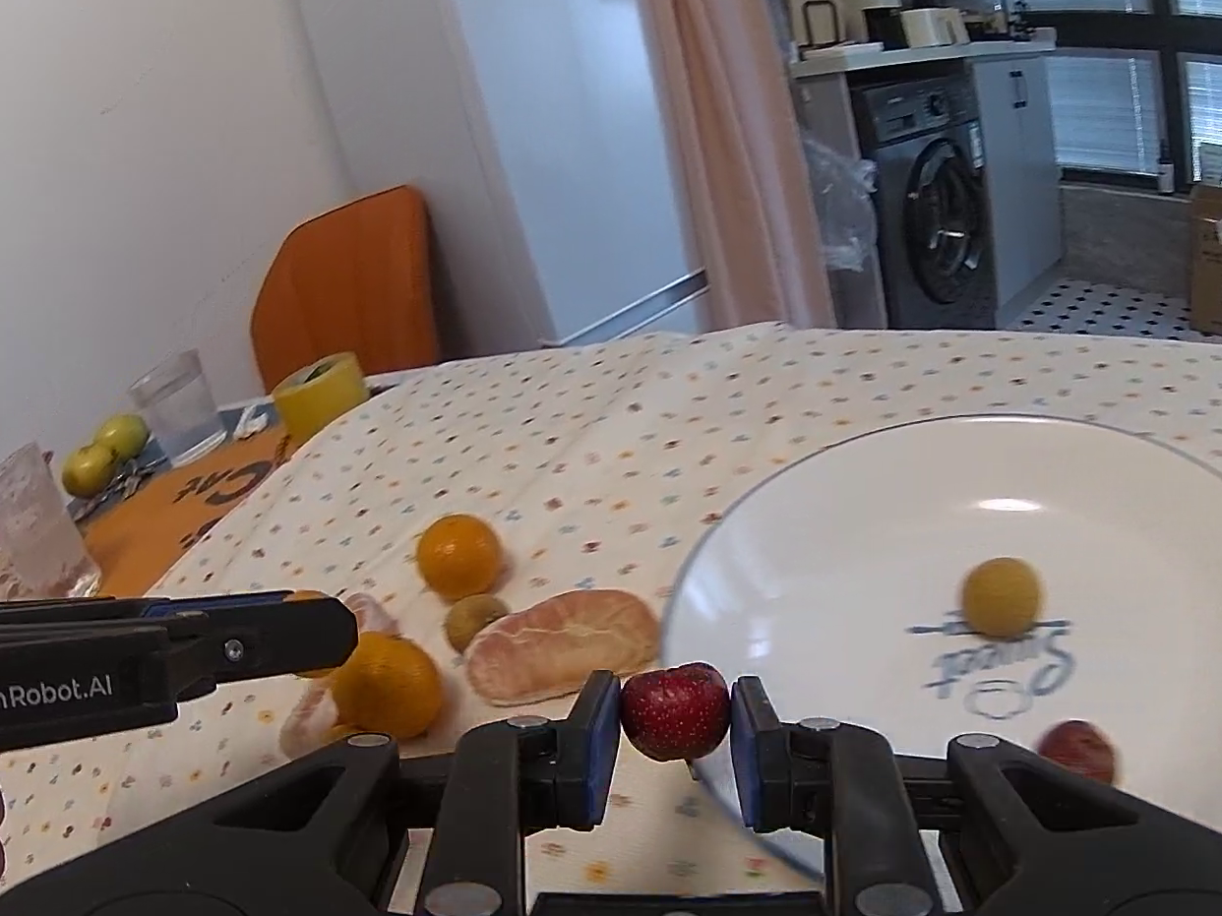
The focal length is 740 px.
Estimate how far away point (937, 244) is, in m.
1.659
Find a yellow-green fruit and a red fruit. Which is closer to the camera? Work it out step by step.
Yellow-green fruit: at (1001, 595), depth ≈ 21.5 cm
Red fruit: at (672, 710), depth ≈ 12.6 cm
Compare the depths: 12.6 < 21.5
Closer to the camera: red fruit
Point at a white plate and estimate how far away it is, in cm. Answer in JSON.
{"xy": [1181, 631], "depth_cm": 19.5}
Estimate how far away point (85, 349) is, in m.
0.946
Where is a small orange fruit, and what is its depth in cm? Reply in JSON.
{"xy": [459, 551], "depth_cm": 30.6}
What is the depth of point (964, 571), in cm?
25.0
